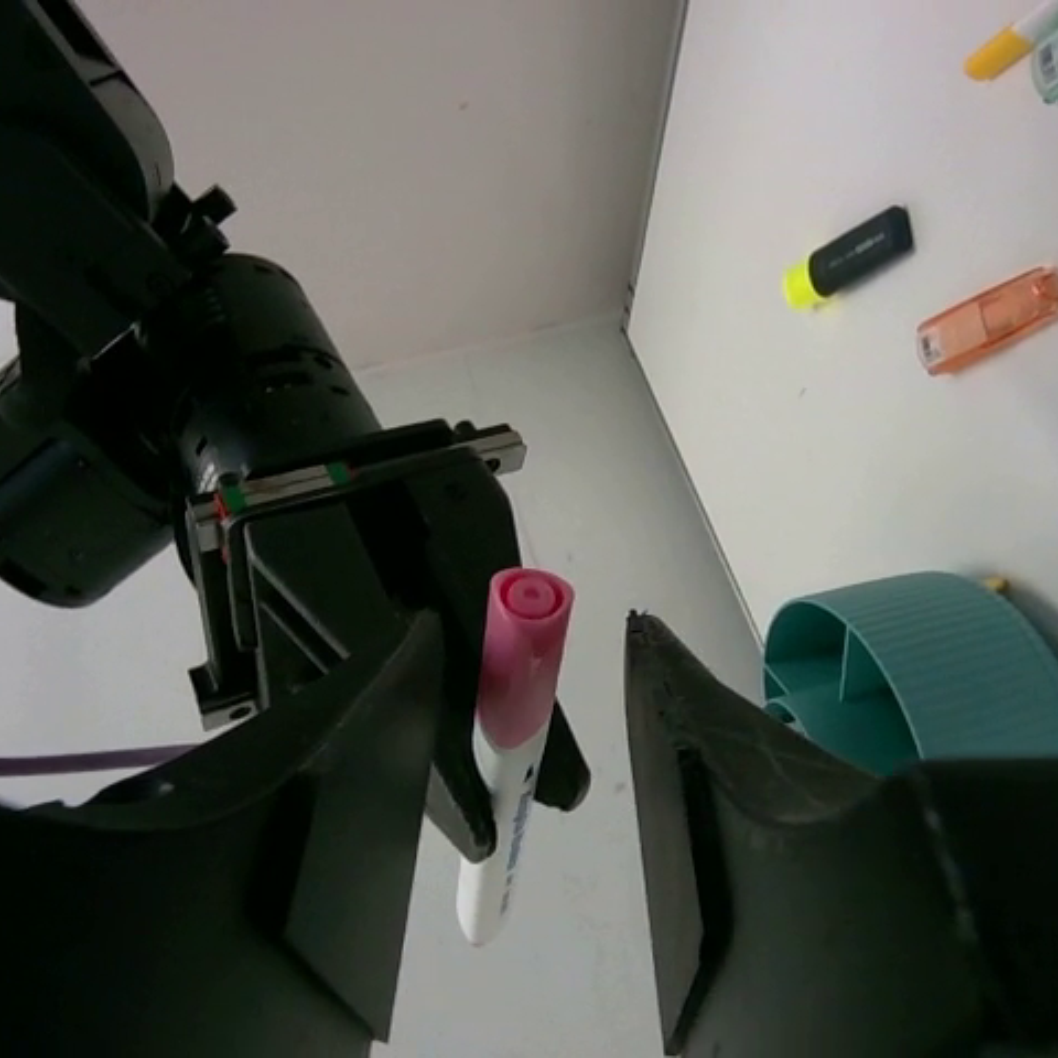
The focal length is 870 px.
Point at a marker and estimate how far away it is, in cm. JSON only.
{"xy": [530, 600], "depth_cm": 12.4}
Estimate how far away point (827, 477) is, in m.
0.55
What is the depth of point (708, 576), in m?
0.81
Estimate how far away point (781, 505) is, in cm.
62.3
